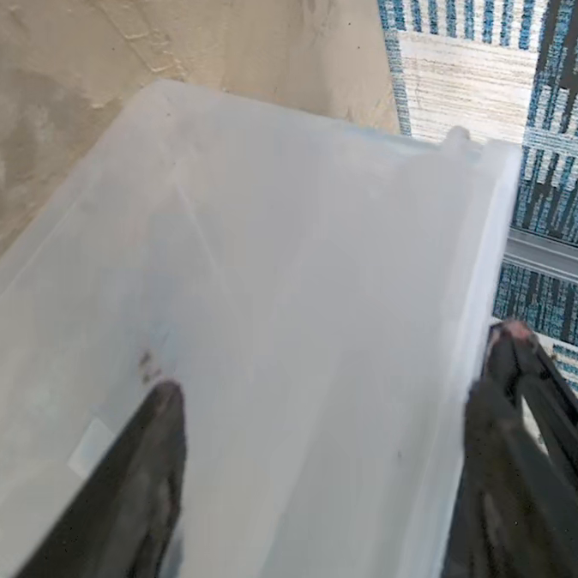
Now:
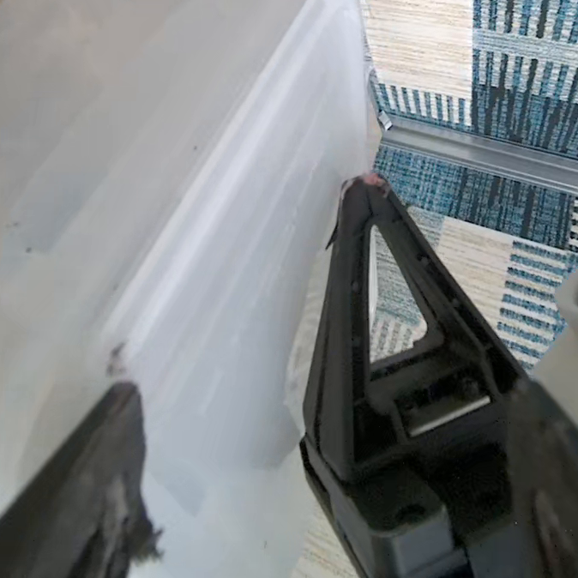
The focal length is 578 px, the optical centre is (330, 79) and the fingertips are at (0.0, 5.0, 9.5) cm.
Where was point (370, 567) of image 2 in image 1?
out of view
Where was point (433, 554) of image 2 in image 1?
out of view
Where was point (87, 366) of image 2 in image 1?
out of view
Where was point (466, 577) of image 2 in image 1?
out of view
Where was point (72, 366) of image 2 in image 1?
out of view
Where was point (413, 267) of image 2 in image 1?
[563, 431]
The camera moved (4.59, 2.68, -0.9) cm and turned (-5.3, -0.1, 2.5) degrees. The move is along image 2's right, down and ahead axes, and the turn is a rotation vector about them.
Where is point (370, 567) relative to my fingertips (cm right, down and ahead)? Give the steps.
Same point in image 1: out of view, so can't triangulate
Depth ≈ 13.0 cm
Right of the camera ≈ 0.9 cm
Down from the camera ≈ 10.3 cm
From the fingertips = (right, down, depth) − fingertips = (0.9, 10.3, 13.0) − (0.0, 5.0, 9.5) = (0.9, 5.3, 3.5) cm
Between the fingers? no
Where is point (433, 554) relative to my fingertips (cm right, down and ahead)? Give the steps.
Same point in image 1: out of view, so can't triangulate
Depth ≈ 12.7 cm
Right of the camera ≈ 2.3 cm
Down from the camera ≈ 9.8 cm
From the fingertips = (right, down, depth) − fingertips = (2.3, 9.8, 12.7) − (0.0, 5.0, 9.5) = (2.3, 4.8, 3.2) cm
Between the fingers? no
